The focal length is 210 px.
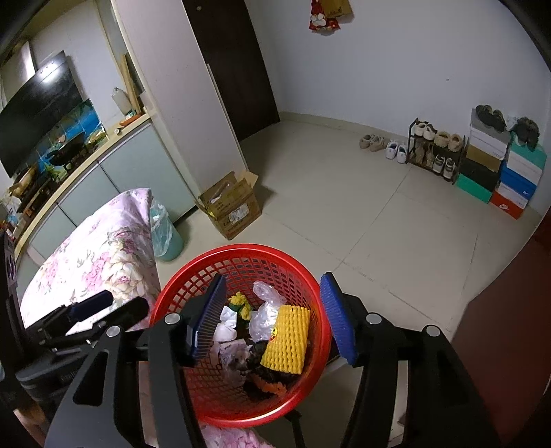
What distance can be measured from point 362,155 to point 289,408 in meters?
1.620

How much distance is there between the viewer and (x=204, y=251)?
3.902ft

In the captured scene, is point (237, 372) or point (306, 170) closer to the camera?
point (237, 372)

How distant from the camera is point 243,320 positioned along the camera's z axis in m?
0.297

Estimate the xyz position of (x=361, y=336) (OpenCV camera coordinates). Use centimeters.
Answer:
(3.5, 4.3, 7.0)

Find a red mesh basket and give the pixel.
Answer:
(241,250)

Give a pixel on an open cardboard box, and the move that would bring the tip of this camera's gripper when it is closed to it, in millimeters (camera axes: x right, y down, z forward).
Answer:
[231, 207], offset (-224, -137, 971)

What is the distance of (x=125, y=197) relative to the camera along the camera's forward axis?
44.1cm

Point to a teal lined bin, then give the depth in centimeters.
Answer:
[165, 234], 109.3 centimeters

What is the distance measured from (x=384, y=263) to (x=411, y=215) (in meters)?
0.353

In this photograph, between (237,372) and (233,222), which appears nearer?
(237,372)

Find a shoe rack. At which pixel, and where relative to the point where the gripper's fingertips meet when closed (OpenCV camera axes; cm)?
(434, 152), offset (108.1, -53.6, 92.9)

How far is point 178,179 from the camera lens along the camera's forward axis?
125.5cm

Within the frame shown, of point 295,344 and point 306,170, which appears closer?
point 295,344

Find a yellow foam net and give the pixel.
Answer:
(286, 341)

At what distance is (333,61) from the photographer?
130.9 cm

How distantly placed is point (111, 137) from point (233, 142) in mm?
755

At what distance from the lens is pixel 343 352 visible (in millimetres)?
75

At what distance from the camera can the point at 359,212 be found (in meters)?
1.097

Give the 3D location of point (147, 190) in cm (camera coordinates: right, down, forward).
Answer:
(-34.5, -9.8, 50.2)

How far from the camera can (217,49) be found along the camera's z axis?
1.395 m

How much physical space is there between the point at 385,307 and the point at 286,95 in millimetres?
2160
